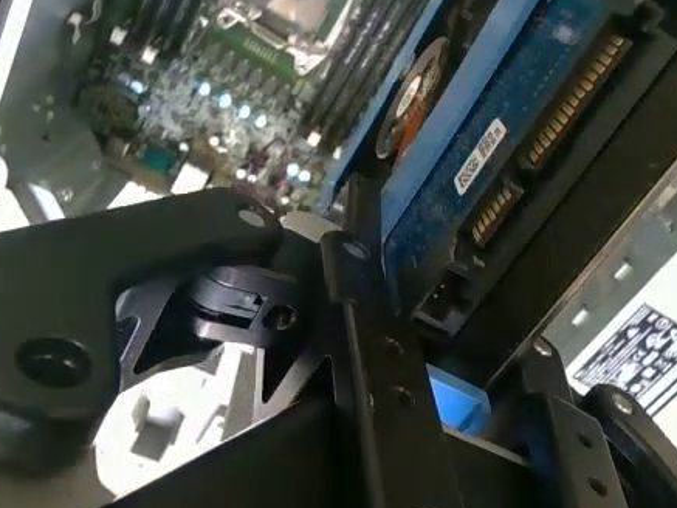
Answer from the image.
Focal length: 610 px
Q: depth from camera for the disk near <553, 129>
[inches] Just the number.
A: 3.8
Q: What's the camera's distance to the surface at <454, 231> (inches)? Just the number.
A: 4.2
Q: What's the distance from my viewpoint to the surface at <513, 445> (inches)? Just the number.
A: 3.9
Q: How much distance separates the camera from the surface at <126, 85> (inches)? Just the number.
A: 16.9
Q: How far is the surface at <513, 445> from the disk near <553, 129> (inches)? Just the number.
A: 2.1
